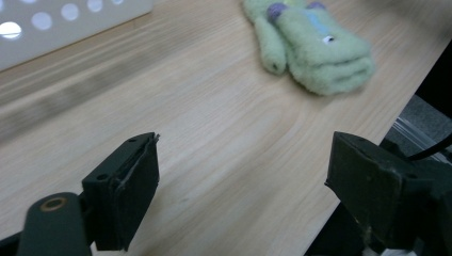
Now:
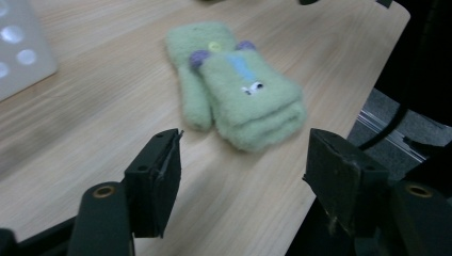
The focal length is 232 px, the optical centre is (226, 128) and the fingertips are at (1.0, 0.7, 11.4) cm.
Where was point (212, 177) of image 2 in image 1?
[285, 112]
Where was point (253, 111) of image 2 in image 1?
[330, 55]
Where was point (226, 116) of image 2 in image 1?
[305, 56]
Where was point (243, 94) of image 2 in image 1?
[319, 42]
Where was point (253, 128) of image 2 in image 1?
[329, 70]
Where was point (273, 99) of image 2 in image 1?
[347, 49]
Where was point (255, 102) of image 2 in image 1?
[331, 49]
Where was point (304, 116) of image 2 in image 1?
[372, 70]
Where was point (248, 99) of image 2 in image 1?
[325, 46]
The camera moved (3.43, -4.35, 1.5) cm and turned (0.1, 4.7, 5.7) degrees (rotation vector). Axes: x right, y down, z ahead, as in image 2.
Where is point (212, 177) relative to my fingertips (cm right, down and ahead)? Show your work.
In image 1: (285, 112)
Lens distortion: small
Without the rotation = (285, 112) rotated by (-0.1, -4.7, -5.7) degrees = (263, 108)
Disparity in y = 108 - 177 = -69 px
Pixels from centre = 108 - 128 = -20 px
Depth = (focal length * move down - pixels from centre * move ahead) / disparity = (232 * (-4.35) - (-20) * 1.5) / (-69) = (-1009.2 - (-30)) / (-69) = -979.2 / (-69) = 14.2 cm
Right of the camera = (x - centre x) * depth / focal length = (212 - 226) * 14.2 / 232 = -0.9 cm
Down from the camera = (y - centre y) * depth / focal length = (177 - 128) * 14.2 / 232 = 3.0 cm
From the fingertips = (right, down, depth) - fingertips = (-0.9, 3.0, 14.2) - (1.0, 0.7, 11.4) = (-1.9, 2.3, 2.8) cm
Is that point where the fingertips would close? no
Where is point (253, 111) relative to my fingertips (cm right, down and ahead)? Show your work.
In image 1: (330, 55)
Lens distortion: small
Without the rotation = (330, 55) rotated by (-0.1, -4.7, -5.7) degrees = (301, 49)
Disparity in y = 49 - 111 = -62 px
Pixels from centre = 49 - 128 = -79 px
Depth = (focal length * move down - pixels from centre * move ahead) / disparity = (232 * (-4.35) - (-79) * 1.5) / (-62) = (-1009.2 - (-118.5)) / (-62) = -890.7 / (-62) = 14.4 cm
Right of the camera = (x - centre x) * depth / focal length = (253 - 226) * 14.4 / 232 = 1.7 cm
Down from the camera = (y - centre y) * depth / focal length = (111 - 128) * 14.4 / 232 = -1.1 cm
From the fingertips = (right, down, depth) - fingertips = (1.7, -1.1, 14.4) - (1.0, 0.7, 11.4) = (0.7, -1.8, 3.0) cm
Is that point where the fingertips would close? no
